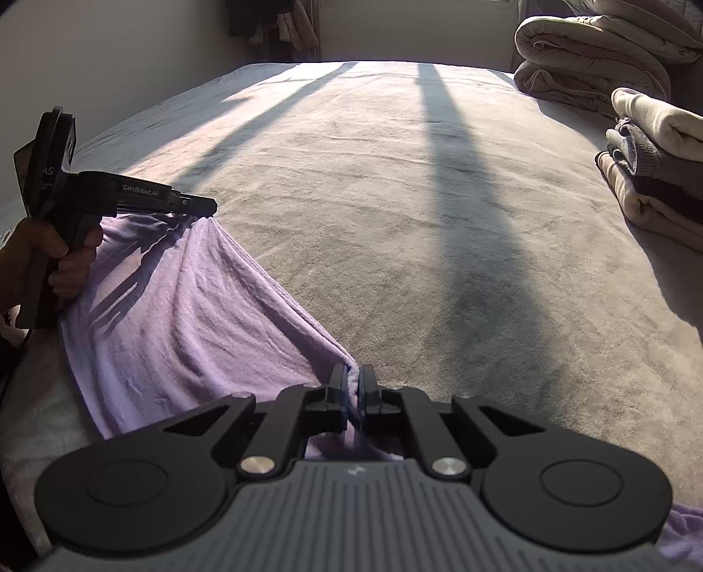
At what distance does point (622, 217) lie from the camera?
0.261 meters

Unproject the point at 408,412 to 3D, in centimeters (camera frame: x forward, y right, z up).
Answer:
(7.8, 1.4, -3.0)

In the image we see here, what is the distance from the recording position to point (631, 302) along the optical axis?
0.179 metres

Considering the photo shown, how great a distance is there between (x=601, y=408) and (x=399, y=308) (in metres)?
0.134

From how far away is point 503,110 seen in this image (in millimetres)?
534

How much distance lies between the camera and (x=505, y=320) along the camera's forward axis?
0.590 ft

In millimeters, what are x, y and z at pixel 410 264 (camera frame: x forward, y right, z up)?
(221, 39, 19)

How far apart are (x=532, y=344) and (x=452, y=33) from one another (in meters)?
2.500

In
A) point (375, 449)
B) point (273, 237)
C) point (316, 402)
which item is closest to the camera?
point (316, 402)

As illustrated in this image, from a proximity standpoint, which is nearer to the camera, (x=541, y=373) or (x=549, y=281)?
(x=541, y=373)

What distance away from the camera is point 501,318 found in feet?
0.593

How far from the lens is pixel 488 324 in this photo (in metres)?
0.179

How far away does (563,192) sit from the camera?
0.958ft

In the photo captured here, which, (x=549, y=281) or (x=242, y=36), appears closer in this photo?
(x=549, y=281)

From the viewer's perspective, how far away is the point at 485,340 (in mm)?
171

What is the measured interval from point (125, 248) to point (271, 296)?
0.564 ft

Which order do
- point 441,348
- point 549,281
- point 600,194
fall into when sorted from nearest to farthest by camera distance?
1. point 441,348
2. point 549,281
3. point 600,194

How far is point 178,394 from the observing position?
14.2 cm

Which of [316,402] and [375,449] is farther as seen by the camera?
[375,449]

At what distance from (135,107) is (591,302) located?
2223 mm

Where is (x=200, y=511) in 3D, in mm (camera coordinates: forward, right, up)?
(42, -26, -37)

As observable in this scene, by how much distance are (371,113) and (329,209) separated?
0.339 metres

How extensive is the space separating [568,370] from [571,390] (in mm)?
13
